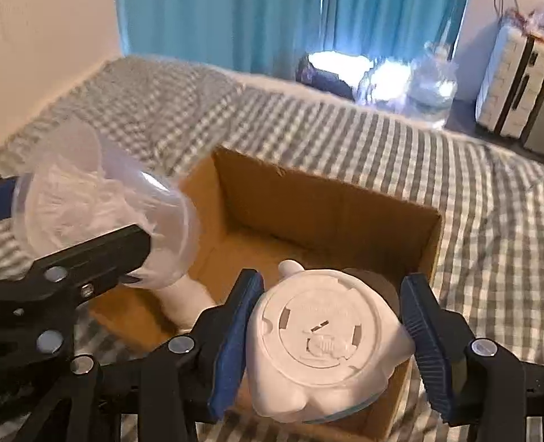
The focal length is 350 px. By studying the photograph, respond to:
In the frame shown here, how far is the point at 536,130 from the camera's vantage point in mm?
1424

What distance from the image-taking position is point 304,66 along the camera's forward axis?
1931 mm

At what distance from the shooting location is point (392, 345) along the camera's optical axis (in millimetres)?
93

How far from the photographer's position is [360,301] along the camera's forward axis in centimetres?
9.9

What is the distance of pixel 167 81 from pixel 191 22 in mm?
695

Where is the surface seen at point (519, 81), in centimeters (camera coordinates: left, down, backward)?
(-119.8, -67.8, -130.0)

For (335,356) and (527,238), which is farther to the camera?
(527,238)

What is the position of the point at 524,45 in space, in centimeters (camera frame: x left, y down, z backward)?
(-116.3, -82.2, -116.9)

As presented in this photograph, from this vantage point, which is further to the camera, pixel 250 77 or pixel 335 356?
pixel 250 77

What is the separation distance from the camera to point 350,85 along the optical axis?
70.44 inches

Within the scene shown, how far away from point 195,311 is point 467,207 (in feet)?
1.039

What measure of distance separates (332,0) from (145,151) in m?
2.015

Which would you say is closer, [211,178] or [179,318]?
[179,318]

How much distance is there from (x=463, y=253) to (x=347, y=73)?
71.43 inches

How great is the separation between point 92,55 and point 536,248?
0.975m

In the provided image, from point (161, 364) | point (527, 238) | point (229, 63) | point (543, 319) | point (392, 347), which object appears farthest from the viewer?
point (229, 63)

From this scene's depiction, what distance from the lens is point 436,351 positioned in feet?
0.238

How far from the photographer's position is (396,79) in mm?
1668

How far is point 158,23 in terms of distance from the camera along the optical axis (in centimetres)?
97.7

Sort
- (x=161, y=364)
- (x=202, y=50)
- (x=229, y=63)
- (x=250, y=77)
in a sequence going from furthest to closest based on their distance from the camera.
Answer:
(x=229, y=63) > (x=202, y=50) > (x=250, y=77) > (x=161, y=364)

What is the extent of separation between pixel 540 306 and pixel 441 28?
2102mm

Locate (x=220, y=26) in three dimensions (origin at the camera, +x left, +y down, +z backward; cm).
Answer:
(23.6, -77.3, -125.1)

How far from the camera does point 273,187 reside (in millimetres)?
319
